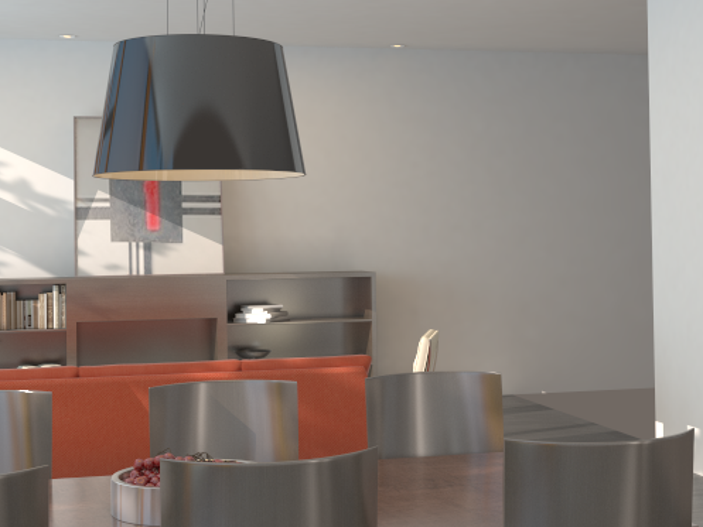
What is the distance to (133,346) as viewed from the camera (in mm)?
10083

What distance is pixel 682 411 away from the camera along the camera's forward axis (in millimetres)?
7622

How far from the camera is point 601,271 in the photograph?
38.1ft

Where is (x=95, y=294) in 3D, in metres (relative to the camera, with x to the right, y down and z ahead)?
(-2.01, 0.24, 10.01)

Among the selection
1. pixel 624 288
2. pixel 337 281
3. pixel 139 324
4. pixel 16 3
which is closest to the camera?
pixel 16 3

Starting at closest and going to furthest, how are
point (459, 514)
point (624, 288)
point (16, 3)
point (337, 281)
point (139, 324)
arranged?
point (459, 514) < point (16, 3) < point (139, 324) < point (337, 281) < point (624, 288)

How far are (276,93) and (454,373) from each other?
57.1 inches

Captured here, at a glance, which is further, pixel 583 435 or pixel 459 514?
pixel 583 435

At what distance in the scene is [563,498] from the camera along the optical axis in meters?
2.78

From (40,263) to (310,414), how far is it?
5.07m

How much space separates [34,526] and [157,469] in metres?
0.83

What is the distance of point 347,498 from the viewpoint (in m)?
2.69

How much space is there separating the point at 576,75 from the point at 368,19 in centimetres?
272

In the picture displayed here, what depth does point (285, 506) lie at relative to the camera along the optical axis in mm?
2619

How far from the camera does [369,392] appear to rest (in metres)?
4.17

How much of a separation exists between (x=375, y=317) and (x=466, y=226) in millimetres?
1435

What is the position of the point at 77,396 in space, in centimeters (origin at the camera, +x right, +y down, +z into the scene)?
(-127, 61, 591)

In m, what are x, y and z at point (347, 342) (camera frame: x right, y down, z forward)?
(-0.03, 0.69, 10.97)

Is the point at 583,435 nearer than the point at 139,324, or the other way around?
the point at 583,435

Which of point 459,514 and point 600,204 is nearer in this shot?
point 459,514

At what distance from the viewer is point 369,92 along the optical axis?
11.1 metres

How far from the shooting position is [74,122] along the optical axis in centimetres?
1047

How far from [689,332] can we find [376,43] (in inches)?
176
